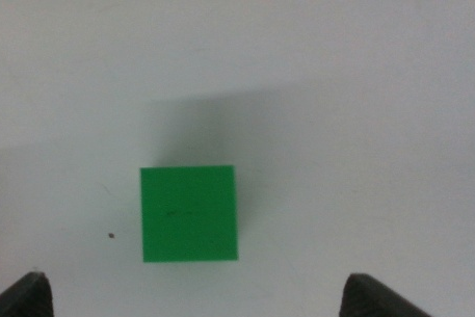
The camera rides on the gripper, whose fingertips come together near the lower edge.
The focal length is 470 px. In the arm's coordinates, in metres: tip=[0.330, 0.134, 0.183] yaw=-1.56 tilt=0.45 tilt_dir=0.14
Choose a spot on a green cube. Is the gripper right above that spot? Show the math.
Green cube: at (189, 214)
Where the gripper would land: (196, 264)
Gap right in the picture ≈ -0.004 m
Gap up in the picture ≈ 0.029 m
Picture right, in the arm's axes = (cos(yaw), sin(yaw)) = (cos(-1.56), sin(-1.56)) = (0.011, -1.000)
Picture up, in the arm's axes = (-sin(yaw), cos(yaw)) = (1.000, 0.011)
Move = gap right × picture right + gap up × picture up = -0.004 × (0.011, -1.000) + 0.029 × (1.000, 0.011) = (0.029, 0.004) m
Target = tip + move = (0.330, 0.134) + (0.029, 0.004) = (0.359, 0.138) m
Length of the move = √(0.029² + 0.004²) = 0.029 m
Lined up (within 0.02 m)? 0.029 ≥ 0.02, so no
